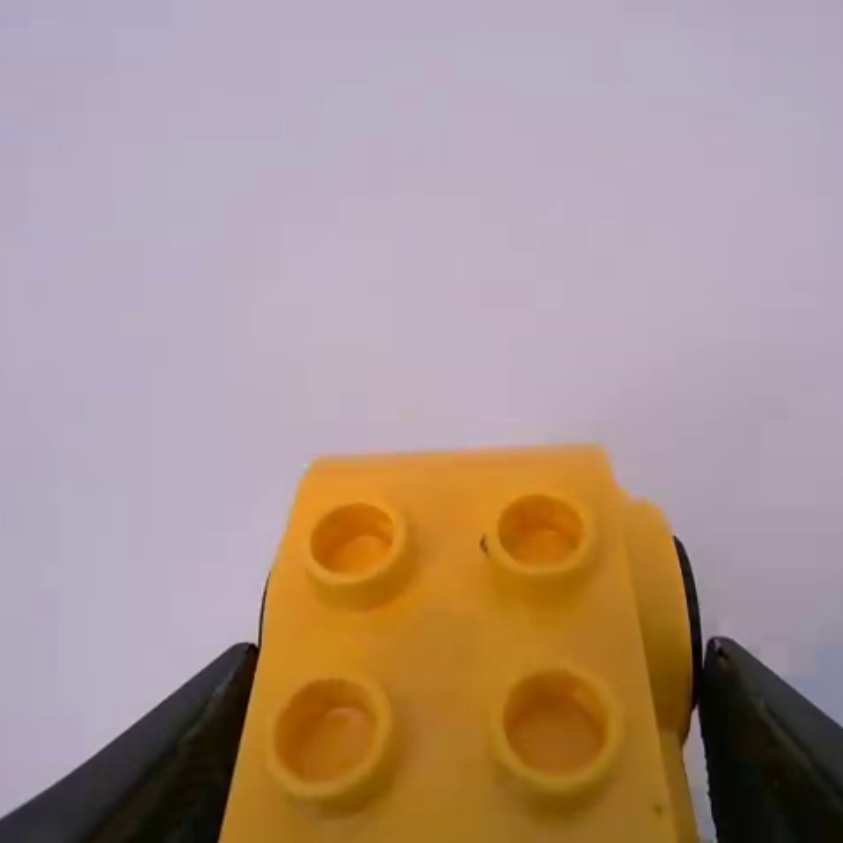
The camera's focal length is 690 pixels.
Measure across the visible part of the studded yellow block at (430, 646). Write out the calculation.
Actual span ≈ 4.9 cm
Endpoints: (262, 648), (688, 643)
Span in the image = √((688 - 262)² + (648 - 643)²) = 426 px
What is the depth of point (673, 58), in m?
0.261
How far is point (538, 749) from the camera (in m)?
0.064
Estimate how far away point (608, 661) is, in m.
0.067
